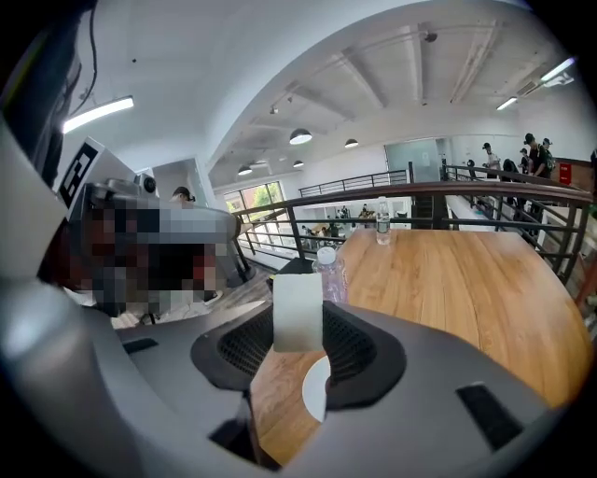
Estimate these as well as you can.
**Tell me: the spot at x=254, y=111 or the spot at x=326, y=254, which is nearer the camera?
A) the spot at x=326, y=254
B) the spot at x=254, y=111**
A)

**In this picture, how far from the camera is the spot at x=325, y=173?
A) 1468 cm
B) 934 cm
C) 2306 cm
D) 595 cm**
D)

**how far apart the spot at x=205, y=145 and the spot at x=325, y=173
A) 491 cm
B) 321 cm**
A)

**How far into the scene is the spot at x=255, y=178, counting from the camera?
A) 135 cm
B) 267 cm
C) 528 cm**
C)

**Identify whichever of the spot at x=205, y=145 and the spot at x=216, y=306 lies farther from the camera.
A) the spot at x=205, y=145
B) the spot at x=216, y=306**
A)

